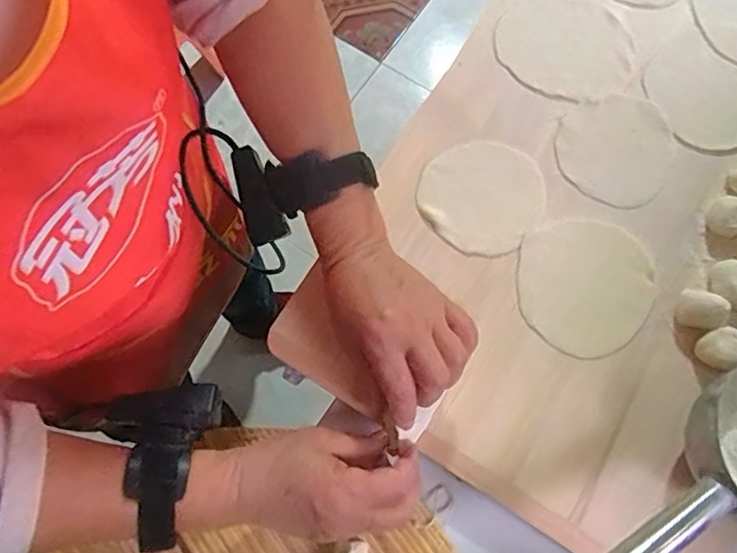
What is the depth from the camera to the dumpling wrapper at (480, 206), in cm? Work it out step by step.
Edge pixels: (415, 198), (546, 198)
Real size parallel to the image plane ≈ 10.6 cm
Size in the image = 546 - 415 = 131 px
Focal length ≈ 580 px
Depth = focal length × real size / size in the image = 580 × 10.6 / 131 = 46.9 cm
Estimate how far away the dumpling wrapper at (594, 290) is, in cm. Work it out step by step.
Edge pixels: (516, 289), (657, 289)
Real size parallel to the image plane ≈ 10.9 cm
Size in the image = 657 - 516 = 141 px
Depth = focal length × real size / size in the image = 580 × 10.9 / 141 = 44.8 cm
